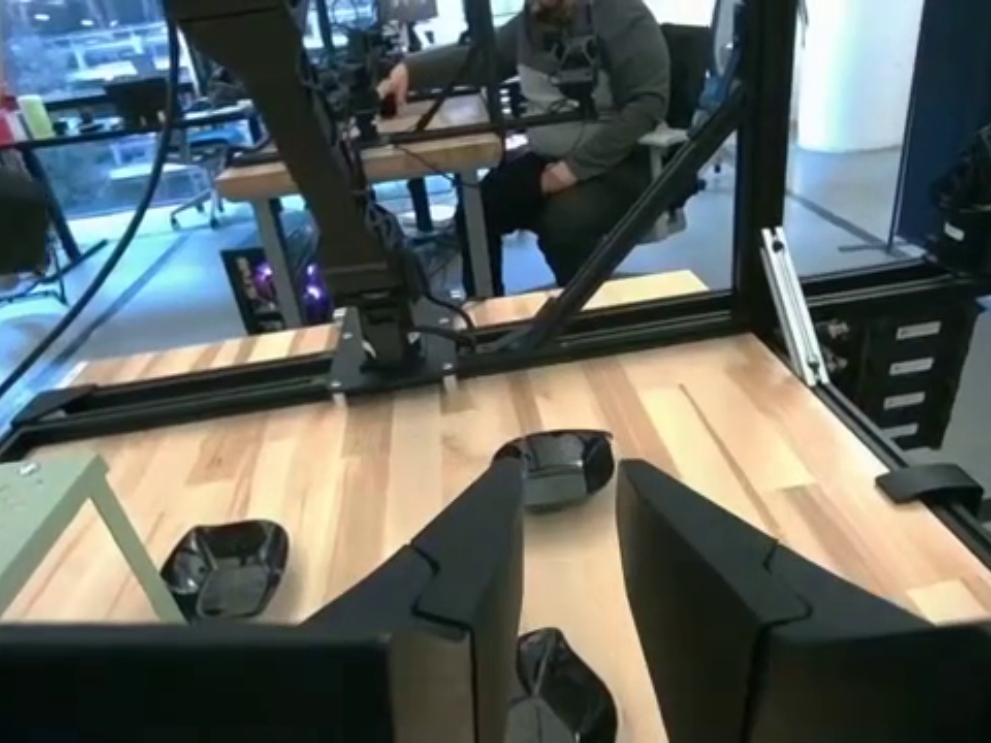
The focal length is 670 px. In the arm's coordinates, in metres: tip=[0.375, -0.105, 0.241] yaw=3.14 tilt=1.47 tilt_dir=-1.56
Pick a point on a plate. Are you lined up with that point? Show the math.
Plate: at (560, 692)
Spot straight below the gripper: below the image
Gap right in the image ≈ -0.021 m
Gap up in the image ≈ 0.140 m
Image right, in the arm's axes = (cos(yaw), sin(yaw)) = (cos(3.14), sin(3.14)) = (-1.000, 0.002)
Image up, in the arm's axes = (-sin(yaw), cos(yaw)) = (-0.002, -1.000)
Move = gap right * image right + gap up * image up = -0.021 * (-1.000, 0.002) + 0.140 * (-0.002, -1.000) = (0.021, -0.140) m
Target = tip + move = (0.375, -0.105) + (0.021, -0.140) = (0.396, -0.245) m
Distance to move = sqrt(0.021^2 + (-0.140)^2) = 0.142 m
Lined up (within 0.02 m)? 0.142 >= 0.02, so no
